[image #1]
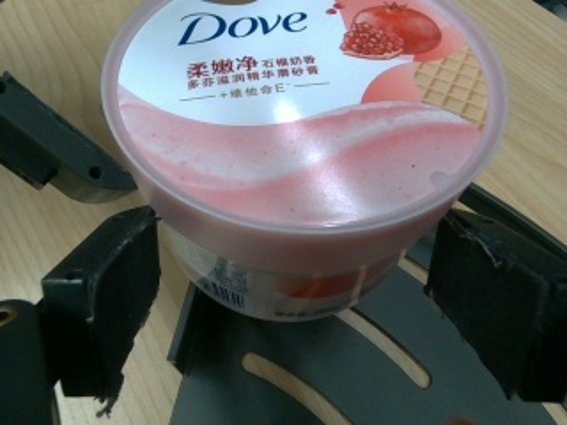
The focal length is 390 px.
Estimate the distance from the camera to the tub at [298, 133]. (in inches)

About 2.8 inches.

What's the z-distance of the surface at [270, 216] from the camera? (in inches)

About 2.4 inches.

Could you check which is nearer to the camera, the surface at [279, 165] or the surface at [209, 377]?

The surface at [279, 165].

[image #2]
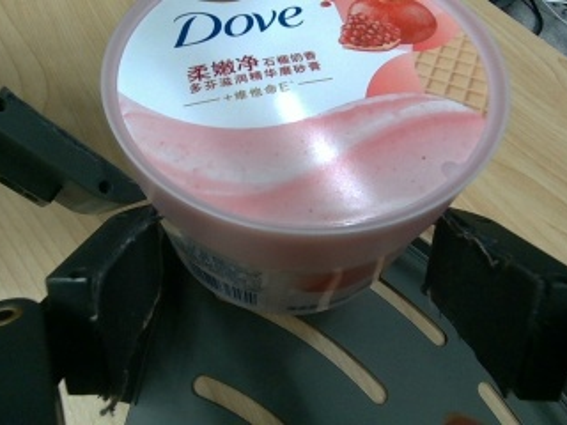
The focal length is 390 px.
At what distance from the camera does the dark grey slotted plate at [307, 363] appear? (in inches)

About 6.6 inches.

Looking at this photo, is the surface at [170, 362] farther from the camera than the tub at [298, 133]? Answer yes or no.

Yes.

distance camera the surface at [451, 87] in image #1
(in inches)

About 3.0 inches.

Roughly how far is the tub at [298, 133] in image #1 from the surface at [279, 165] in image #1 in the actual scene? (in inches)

About 0.3 inches.

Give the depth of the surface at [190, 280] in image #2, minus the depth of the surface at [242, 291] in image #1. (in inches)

3.6 inches.

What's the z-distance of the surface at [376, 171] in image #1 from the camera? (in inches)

About 2.6 inches.

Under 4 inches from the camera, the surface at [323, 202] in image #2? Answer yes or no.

Yes.

